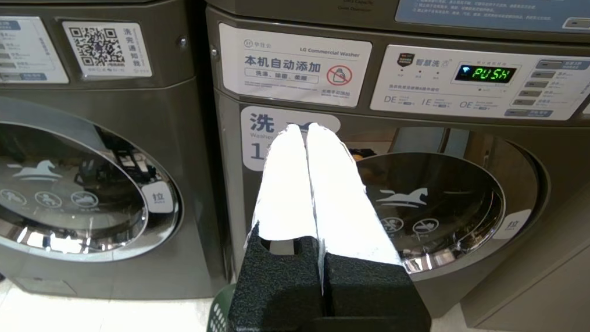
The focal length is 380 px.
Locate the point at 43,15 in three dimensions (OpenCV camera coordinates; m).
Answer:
(-0.313, -0.186, 0.449)

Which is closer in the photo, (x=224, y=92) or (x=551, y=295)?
(x=224, y=92)

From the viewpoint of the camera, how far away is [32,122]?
60.2 cm

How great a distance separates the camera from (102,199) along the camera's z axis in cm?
78.4

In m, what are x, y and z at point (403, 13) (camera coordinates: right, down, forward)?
(0.120, -0.170, 0.425)

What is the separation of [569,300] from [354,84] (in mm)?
991

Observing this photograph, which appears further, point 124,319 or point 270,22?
point 124,319

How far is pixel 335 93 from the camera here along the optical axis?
52.1 centimetres

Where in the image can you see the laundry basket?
[217, 322]

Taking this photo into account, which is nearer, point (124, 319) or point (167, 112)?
point (167, 112)

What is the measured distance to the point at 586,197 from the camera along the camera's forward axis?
0.778 metres

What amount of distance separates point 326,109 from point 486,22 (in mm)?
220

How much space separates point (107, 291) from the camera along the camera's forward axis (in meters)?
1.134

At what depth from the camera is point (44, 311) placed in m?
1.153

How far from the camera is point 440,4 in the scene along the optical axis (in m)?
0.415

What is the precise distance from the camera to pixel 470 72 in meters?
0.487

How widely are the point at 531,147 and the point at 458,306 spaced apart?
842 millimetres

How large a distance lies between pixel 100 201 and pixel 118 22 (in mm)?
453
